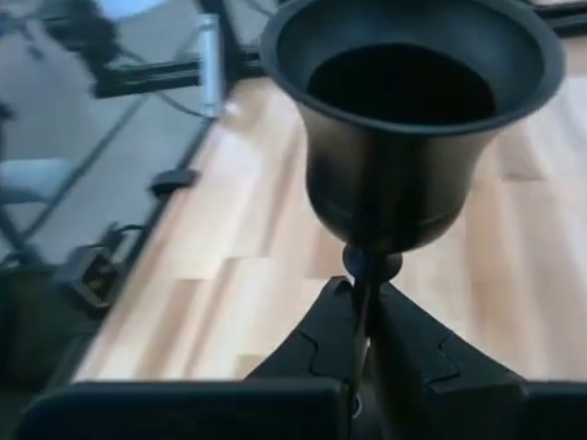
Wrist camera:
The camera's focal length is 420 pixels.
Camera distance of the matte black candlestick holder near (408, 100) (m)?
The camera is 0.088 m from the matte black candlestick holder near (408, 100).

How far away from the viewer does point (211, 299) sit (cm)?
37.2 cm.

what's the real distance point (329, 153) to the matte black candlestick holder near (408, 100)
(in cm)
3.0 cm

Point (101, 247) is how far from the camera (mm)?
It's about 389 mm away.

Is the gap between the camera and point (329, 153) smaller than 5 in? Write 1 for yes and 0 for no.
1

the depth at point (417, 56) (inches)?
3.3 in from the camera.

